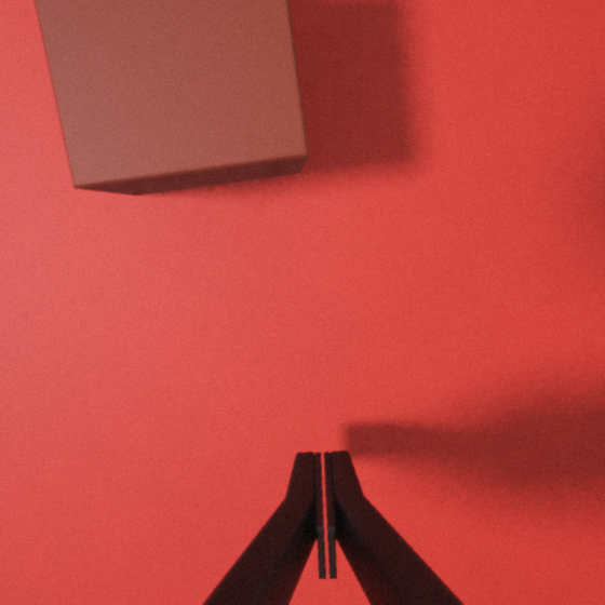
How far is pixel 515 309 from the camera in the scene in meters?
0.155

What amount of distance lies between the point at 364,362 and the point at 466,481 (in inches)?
2.06

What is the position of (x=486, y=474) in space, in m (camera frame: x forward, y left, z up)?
(0.164, -0.059, -0.055)

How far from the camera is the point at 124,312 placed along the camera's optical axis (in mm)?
149

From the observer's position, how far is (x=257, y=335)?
15.3 centimetres

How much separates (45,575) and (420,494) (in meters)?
0.122

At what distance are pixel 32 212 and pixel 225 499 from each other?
0.103 meters

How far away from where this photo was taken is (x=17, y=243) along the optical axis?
145mm

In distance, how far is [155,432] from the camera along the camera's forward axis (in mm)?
156

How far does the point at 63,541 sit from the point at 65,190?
4.28 inches

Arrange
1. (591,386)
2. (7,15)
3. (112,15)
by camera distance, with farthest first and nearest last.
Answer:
(591,386) > (7,15) > (112,15)

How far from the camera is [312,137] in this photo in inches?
5.65

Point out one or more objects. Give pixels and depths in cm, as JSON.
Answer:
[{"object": "block", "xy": [174, 92], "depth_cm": 9.6}]

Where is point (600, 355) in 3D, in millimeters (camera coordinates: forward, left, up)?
(159, -92, -17)

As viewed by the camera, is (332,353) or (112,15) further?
(332,353)

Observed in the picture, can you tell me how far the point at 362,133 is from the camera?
14.4cm

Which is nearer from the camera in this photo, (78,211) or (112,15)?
(112,15)

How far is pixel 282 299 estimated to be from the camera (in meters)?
0.151
